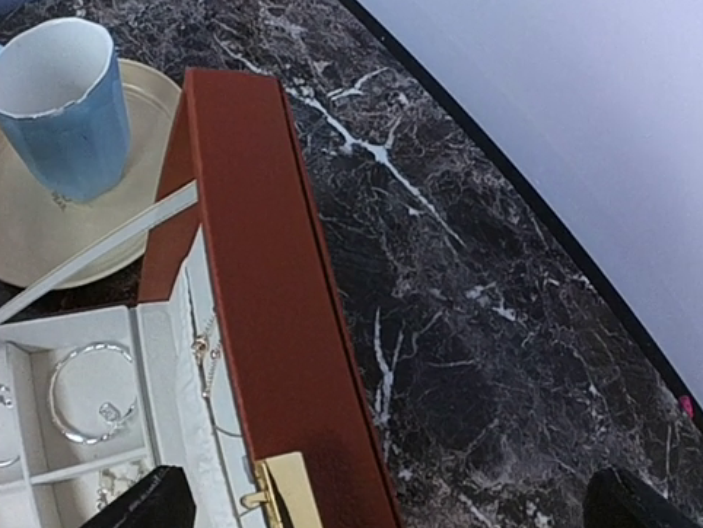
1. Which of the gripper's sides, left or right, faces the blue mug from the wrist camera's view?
left
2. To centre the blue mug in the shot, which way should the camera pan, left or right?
left
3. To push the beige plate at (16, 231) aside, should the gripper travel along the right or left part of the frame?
left
